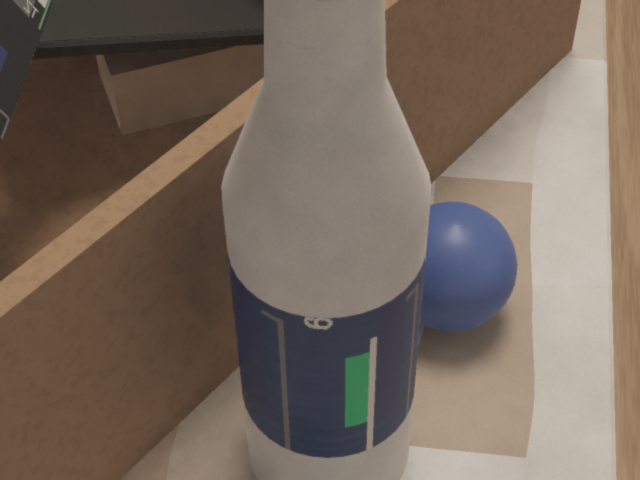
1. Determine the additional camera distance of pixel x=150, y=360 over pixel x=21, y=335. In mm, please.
66
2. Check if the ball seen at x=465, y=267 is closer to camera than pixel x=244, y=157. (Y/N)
N
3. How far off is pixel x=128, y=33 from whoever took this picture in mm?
477
